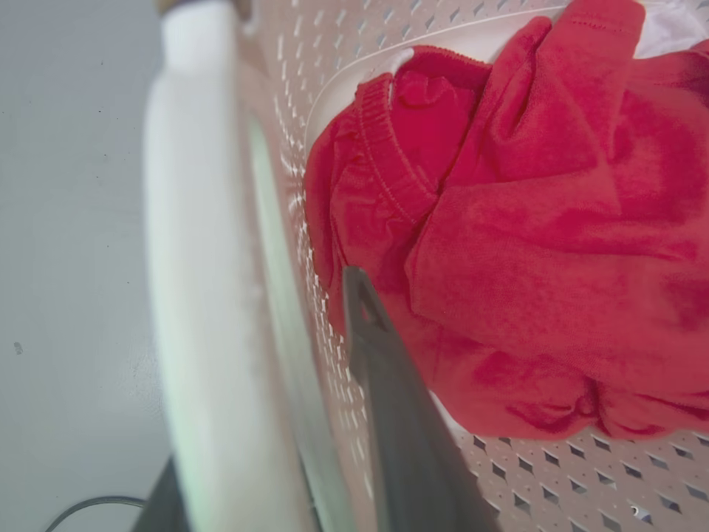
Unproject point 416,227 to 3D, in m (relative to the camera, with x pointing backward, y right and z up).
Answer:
(-0.166, 0.028, 0.018)

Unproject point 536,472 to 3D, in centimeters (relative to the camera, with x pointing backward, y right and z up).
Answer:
(-16.9, 8.2, -9.3)

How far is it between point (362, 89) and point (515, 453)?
0.618ft

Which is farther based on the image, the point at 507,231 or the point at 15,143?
the point at 15,143

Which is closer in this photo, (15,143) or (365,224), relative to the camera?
(365,224)

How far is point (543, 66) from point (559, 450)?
18.2 cm

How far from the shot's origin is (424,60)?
0.605 feet

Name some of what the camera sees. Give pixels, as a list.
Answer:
- white side handle (195, 259)

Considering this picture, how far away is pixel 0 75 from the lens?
0.323 metres

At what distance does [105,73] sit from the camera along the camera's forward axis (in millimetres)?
332

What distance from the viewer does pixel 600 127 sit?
16.8cm

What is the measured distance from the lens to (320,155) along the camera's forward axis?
0.596 ft

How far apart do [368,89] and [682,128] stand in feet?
0.458

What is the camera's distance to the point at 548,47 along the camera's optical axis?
178mm

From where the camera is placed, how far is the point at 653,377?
147 millimetres

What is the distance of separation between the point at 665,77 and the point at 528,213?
4.19 inches

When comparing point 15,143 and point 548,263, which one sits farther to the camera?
point 15,143

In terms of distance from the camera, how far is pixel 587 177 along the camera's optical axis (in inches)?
6.22
